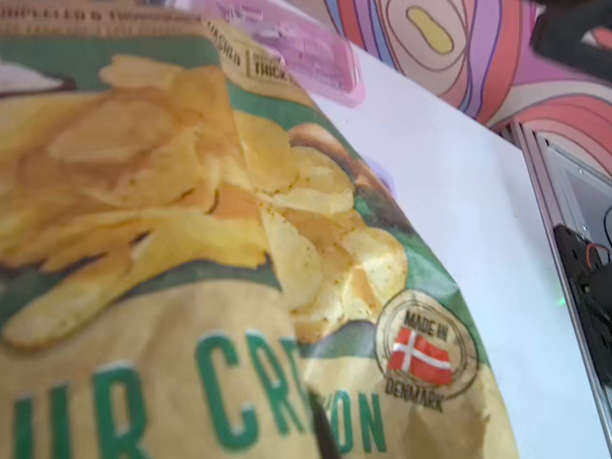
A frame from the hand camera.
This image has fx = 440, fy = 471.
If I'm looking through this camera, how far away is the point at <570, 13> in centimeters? About 15.4 cm from the camera.
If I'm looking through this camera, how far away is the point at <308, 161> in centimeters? About 15.0 cm from the camera.
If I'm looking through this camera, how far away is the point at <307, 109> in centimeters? About 16.6 cm from the camera.
